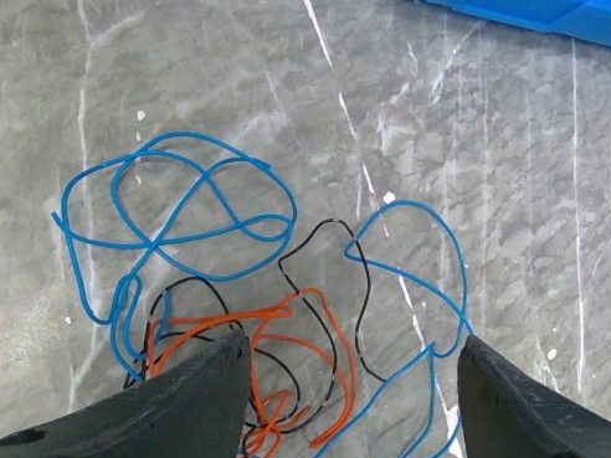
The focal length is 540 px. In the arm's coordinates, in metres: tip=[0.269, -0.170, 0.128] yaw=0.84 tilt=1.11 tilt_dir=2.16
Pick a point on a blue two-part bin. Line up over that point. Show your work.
Blue two-part bin: at (609, 11)
Where the gripper would land: (253, 354)
Offset right in the picture ~ 0.182 m
Offset up in the picture ~ 0.200 m
Picture right, in the arm's axes = (cos(yaw), sin(yaw)) = (cos(0.84), sin(0.84)) = (0.667, 0.745)
Picture up, in the arm's axes = (-sin(yaw), cos(yaw)) = (-0.745, 0.667)
Move = offset right * picture right + offset up * picture up = 0.182 * (0.667, 0.745) + 0.200 * (-0.745, 0.667) = (-0.028, 0.269) m
New position = tip + move = (0.269, -0.170) + (-0.028, 0.269) = (0.241, 0.099) m
Distance to move = sqrt((-0.028)**2 + 0.269**2) = 0.270 m
Lined up before the move (within 0.02 m)? 0.270 >= 0.02, so no
